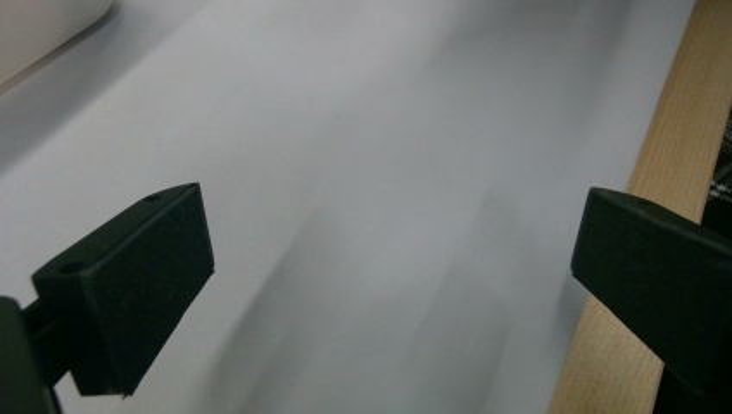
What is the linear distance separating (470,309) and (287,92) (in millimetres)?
112

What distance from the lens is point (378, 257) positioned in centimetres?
12.4

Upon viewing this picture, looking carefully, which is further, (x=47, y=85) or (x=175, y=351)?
(x=47, y=85)

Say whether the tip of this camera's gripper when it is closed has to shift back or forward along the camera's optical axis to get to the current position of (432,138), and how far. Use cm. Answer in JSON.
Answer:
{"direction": "forward", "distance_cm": 3.4}

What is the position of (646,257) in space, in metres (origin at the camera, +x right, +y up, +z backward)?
(0.054, -0.010, -0.072)

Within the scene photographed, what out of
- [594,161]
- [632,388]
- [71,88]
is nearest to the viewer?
[632,388]

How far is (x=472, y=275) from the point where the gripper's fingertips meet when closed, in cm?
3.2

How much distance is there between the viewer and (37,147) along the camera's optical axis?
149 mm

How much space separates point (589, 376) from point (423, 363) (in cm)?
4.7

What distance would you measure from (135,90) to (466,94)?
0.467 feet

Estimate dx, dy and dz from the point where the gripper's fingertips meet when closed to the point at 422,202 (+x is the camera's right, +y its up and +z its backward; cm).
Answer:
(1.0, 0.4, -2.1)

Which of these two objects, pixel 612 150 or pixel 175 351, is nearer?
pixel 175 351

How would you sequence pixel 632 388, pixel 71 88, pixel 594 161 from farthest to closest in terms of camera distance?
pixel 71 88 → pixel 594 161 → pixel 632 388

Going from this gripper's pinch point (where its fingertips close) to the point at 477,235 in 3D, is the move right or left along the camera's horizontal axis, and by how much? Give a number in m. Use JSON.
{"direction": "right", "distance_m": 0.028}

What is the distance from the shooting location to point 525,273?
120 millimetres

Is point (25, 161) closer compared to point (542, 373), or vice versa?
point (542, 373)

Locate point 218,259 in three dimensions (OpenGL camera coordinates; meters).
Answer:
(-0.050, -0.018, -0.125)

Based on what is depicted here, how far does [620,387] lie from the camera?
10.4 cm

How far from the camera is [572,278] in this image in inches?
4.68

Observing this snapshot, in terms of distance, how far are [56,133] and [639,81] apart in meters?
0.242

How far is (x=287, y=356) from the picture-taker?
0.111 meters

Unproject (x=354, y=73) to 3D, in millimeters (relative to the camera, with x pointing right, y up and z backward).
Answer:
(-5, 58, -162)

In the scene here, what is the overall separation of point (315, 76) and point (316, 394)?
0.123 meters

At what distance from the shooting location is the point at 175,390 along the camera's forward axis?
0.107 meters

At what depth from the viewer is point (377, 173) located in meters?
0.139

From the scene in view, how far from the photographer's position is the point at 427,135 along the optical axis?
146 millimetres

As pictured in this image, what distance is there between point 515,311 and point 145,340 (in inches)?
3.87
